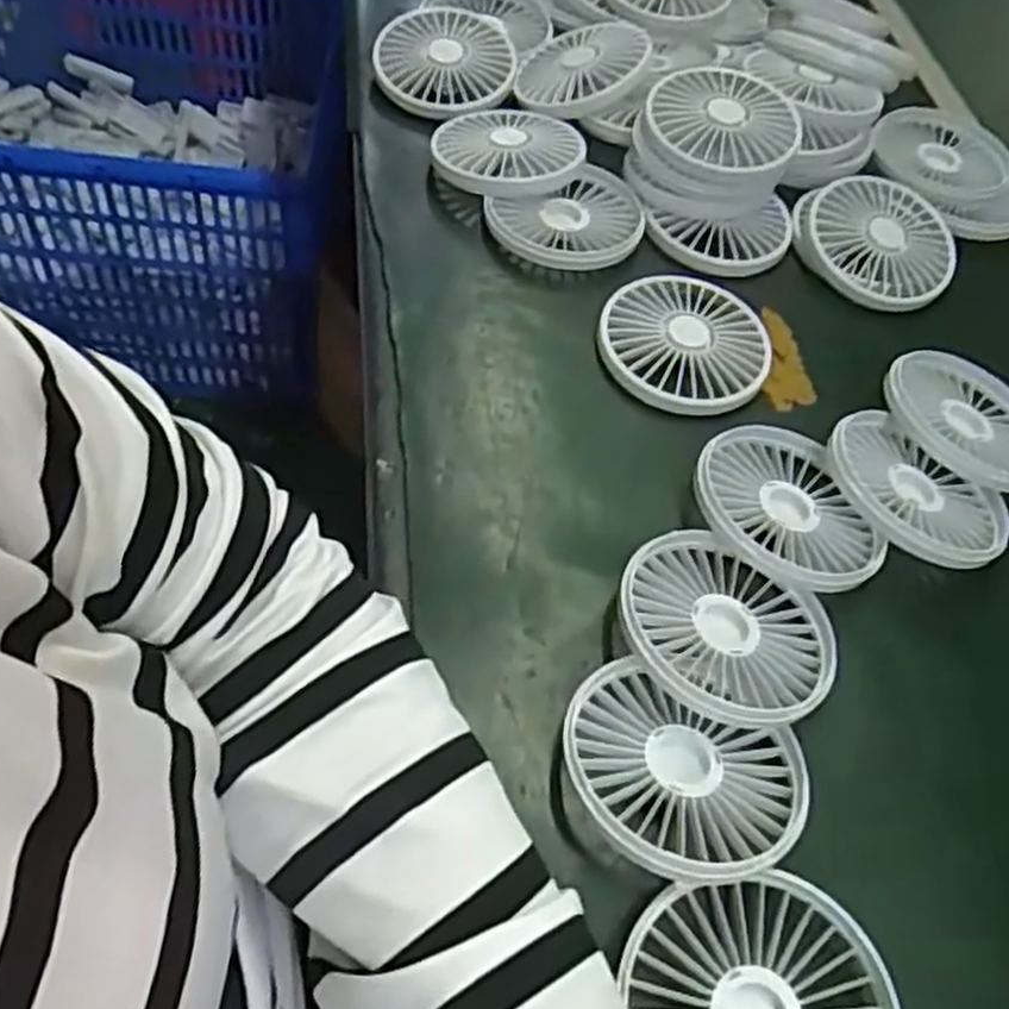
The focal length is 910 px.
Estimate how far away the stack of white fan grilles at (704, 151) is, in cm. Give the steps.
Edges: (631, 142), (801, 142)
Actual span ≈ 9.7 cm
Span in pixels = 801 - 631 = 170 px
Distance from the camera = focal length · actual span / span in pixels = 910 · 9.7 / 170 = 51.9 cm
